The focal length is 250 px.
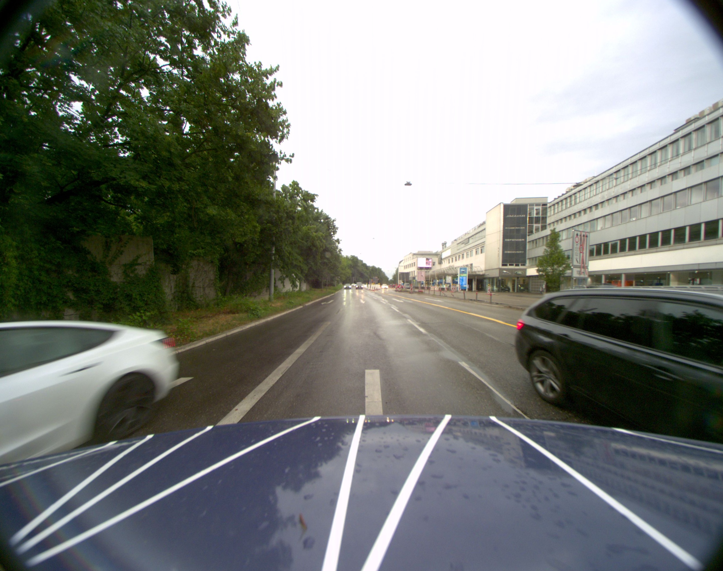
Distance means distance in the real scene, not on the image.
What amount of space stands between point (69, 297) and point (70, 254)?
1.25 metres

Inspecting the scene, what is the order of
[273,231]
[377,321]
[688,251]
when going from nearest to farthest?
[377,321] → [273,231] → [688,251]

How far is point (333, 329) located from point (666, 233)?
37962 mm

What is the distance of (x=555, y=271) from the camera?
38237 mm

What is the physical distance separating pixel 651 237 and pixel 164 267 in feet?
149

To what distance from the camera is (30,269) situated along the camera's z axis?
6126 millimetres

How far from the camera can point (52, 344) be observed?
2469 mm

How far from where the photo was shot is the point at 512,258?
176 feet

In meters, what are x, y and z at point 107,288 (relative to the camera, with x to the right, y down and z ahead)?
(-7.89, 0.01, 7.83)

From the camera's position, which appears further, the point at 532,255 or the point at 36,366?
the point at 532,255

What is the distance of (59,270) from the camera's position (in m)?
7.03

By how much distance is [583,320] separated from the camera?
10.6 feet

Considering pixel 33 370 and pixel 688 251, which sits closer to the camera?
pixel 33 370

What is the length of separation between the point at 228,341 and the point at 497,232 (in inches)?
2362

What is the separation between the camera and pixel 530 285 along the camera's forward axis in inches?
2094

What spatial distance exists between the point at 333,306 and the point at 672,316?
18.1 meters

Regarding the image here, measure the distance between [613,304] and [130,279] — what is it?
12.0 metres

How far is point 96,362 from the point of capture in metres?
2.76

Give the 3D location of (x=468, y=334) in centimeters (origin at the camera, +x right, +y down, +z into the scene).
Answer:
(331, 144, 794)

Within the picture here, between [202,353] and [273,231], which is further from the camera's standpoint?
[273,231]

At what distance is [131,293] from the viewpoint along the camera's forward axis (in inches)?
318

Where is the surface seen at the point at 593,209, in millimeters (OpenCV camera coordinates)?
(36495, -12436, 40122)

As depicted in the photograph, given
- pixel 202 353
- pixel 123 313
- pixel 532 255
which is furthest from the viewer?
pixel 532 255
